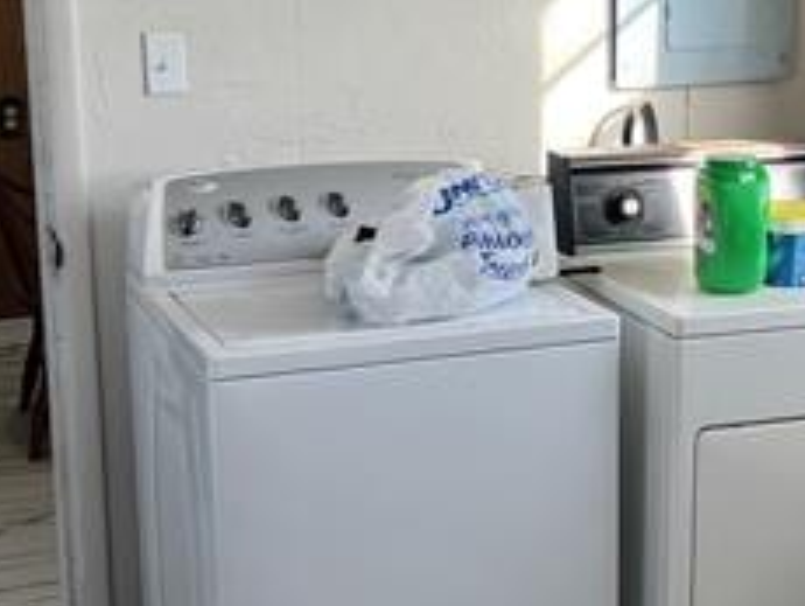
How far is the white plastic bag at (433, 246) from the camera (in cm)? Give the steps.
Edges: (324, 284), (538, 220)
Physical span ≈ 36.1 cm
Span in pixels = √((538 - 324)² + (284 - 220)²) = 223 px
Focal length ≈ 1970 px
Distance = focal length · physical span / span in pixels = 1970 · 36.1 / 223 = 318.9 cm
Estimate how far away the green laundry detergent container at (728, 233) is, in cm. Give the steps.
Edges: (734, 154), (730, 296)
Physical span ≈ 24.6 cm
Span in pixels = √((734 - 730)² + (296 - 154)²) = 142 px
Distance = focal length · physical span / span in pixels = 1970 · 24.6 / 142 = 341.3 cm
